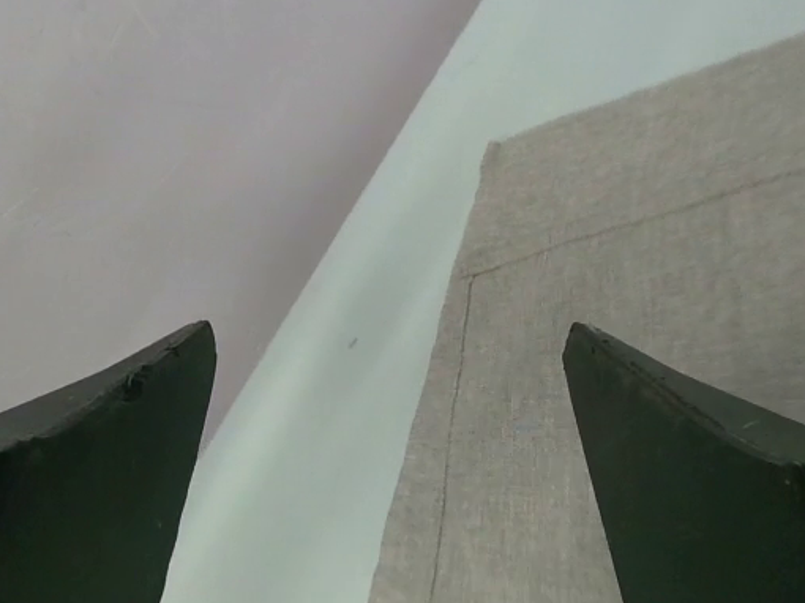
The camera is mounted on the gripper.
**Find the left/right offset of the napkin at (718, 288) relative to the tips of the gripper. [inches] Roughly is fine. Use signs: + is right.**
4

